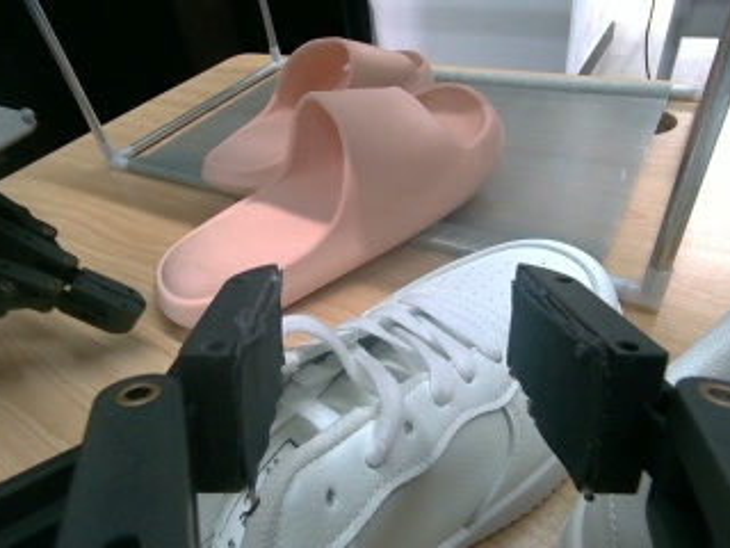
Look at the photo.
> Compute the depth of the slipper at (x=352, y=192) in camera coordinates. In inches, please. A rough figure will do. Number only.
11
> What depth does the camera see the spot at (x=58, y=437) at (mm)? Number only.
254
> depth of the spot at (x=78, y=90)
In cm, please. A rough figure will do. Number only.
44
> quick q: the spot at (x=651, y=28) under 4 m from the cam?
yes
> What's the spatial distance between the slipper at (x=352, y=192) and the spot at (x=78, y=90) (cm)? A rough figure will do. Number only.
32
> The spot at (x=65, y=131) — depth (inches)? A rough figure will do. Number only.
46
